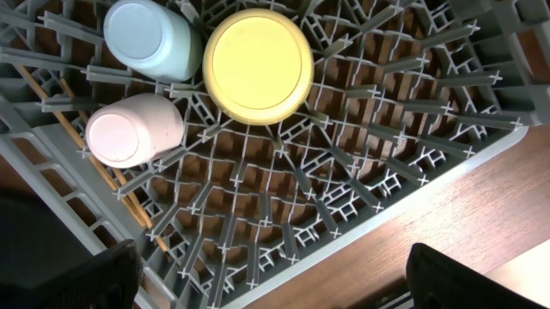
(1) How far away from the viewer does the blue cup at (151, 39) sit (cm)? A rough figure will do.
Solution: 23
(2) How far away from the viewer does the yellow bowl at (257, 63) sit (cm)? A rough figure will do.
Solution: 25
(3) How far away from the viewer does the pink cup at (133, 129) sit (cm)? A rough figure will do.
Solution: 25
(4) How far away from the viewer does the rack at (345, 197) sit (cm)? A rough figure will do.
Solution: 37
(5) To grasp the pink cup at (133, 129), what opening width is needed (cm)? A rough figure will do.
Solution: 6
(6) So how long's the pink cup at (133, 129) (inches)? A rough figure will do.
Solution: 4
